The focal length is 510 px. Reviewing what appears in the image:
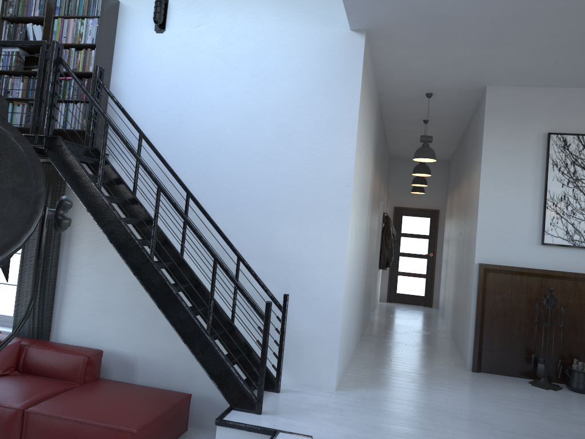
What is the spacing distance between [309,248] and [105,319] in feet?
7.19

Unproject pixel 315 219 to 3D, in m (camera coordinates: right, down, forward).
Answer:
(0.21, 0.19, 4.68)

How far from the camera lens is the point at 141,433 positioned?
379cm

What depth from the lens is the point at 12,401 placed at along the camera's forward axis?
13.2 feet

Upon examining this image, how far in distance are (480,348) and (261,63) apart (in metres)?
3.94

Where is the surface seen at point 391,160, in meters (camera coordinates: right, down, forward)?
(2.31, -0.89, 11.82)

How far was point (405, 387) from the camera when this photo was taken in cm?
484

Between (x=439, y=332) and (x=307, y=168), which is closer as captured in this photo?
(x=307, y=168)

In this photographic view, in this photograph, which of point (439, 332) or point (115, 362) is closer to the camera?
point (115, 362)

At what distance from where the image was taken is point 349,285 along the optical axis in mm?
5040

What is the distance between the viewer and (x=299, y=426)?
3.62 meters

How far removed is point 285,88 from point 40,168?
410 cm

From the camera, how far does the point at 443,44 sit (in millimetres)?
4883

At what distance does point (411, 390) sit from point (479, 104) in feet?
12.3

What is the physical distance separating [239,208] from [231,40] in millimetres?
1673

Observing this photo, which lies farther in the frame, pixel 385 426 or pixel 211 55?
pixel 211 55

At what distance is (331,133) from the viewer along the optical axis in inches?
186

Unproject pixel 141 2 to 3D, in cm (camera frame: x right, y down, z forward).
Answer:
(-157, -206, 528)

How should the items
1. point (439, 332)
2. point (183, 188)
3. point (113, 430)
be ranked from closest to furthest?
point (113, 430) < point (183, 188) < point (439, 332)

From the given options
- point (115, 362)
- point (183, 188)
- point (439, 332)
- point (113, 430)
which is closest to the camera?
point (113, 430)

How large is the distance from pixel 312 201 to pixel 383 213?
578 centimetres

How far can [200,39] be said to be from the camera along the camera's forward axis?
5092mm

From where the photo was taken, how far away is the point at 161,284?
13.3 feet
